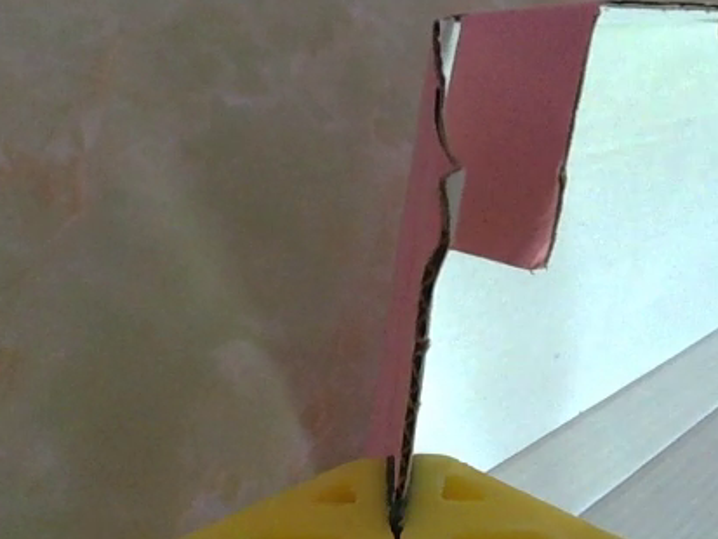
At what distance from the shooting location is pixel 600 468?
208 millimetres

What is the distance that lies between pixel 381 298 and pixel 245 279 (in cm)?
4.5

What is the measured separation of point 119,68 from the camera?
20.5 cm

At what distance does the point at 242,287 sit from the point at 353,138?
3.00 inches

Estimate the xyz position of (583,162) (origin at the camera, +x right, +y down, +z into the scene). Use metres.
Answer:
(0.047, -0.022, 0.139)

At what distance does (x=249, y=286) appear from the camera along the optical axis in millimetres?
197

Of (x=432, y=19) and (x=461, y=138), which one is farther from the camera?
(x=432, y=19)

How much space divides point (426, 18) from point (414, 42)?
2.0 cm

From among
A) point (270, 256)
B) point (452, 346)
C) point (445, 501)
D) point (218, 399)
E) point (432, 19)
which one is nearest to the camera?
point (445, 501)

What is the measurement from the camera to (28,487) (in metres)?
0.150

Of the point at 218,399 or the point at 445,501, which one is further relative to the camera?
the point at 218,399

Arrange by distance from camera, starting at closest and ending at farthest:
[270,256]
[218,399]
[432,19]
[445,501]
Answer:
[445,501] < [218,399] < [270,256] < [432,19]

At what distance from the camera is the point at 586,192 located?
0.146 metres

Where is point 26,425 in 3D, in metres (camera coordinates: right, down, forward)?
(-0.073, 0.034, 0.155)

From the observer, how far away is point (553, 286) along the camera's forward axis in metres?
0.155

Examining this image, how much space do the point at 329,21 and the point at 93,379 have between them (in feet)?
0.537

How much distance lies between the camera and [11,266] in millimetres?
167

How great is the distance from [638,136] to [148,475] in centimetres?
13.6

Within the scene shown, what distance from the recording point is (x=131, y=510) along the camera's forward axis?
158 mm

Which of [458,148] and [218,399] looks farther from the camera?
[218,399]

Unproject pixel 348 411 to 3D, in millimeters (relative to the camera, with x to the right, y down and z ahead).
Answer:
(-3, 40, 196)

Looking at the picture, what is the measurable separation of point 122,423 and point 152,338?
2.2 cm

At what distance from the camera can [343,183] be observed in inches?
9.06
